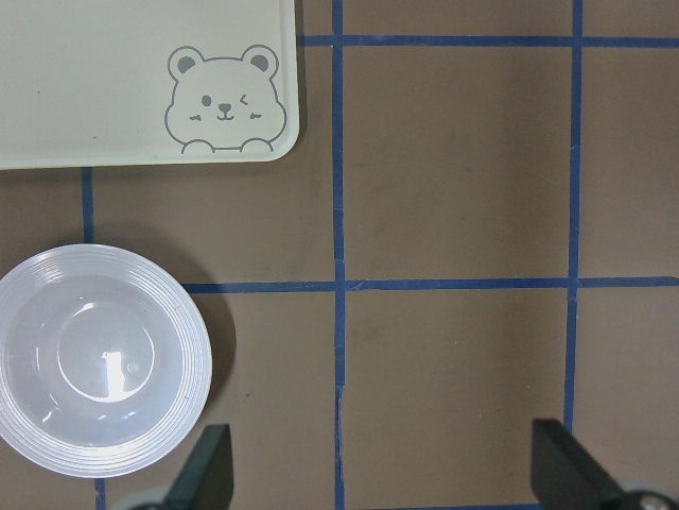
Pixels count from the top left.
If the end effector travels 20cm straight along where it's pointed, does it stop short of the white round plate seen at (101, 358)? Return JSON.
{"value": true}
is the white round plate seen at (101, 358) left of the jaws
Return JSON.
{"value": true}
